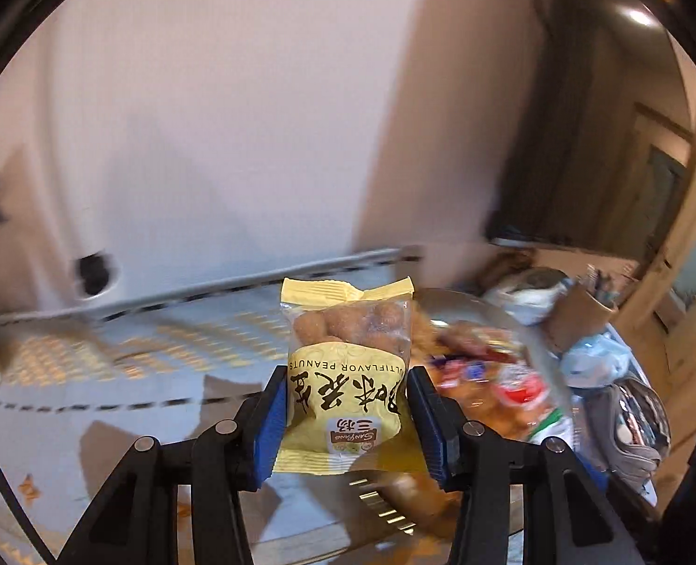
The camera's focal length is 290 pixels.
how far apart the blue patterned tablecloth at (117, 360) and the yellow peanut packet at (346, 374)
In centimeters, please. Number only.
26.1
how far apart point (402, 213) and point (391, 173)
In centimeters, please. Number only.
5.6
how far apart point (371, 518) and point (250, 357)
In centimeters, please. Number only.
19.3
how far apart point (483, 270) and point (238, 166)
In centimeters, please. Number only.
41.3
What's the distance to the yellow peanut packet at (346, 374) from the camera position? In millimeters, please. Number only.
87
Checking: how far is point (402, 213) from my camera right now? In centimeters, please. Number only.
33.5
